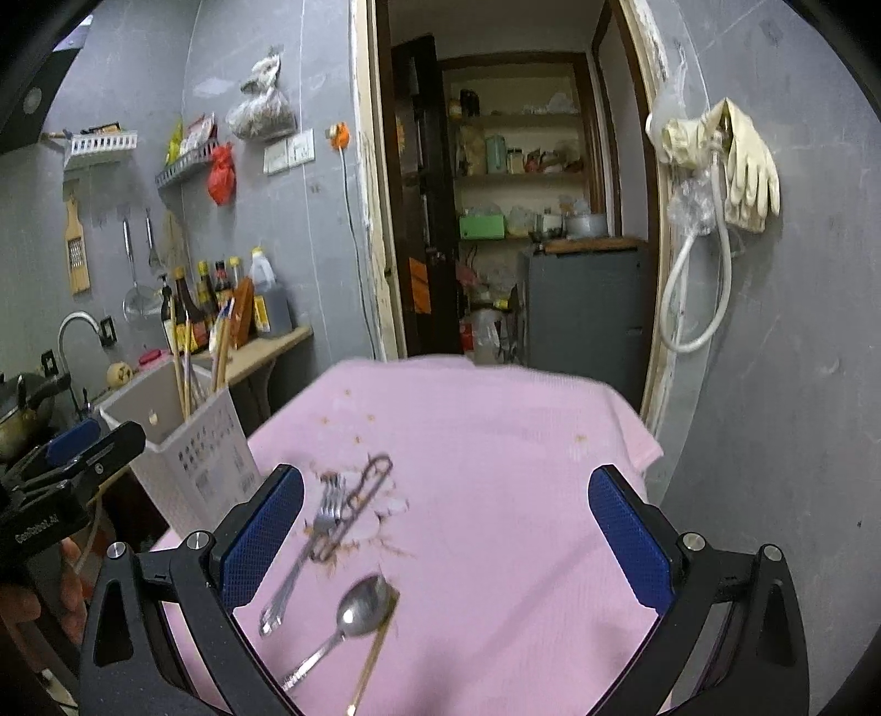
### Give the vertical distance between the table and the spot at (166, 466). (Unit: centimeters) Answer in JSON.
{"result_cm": 11.7}

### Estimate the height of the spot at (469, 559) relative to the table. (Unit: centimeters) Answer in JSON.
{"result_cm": 0.0}

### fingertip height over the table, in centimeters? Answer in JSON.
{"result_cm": 15.5}

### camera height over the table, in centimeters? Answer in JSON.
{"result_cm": 24.4}

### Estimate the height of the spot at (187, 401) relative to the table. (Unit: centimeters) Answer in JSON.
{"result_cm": 12.5}

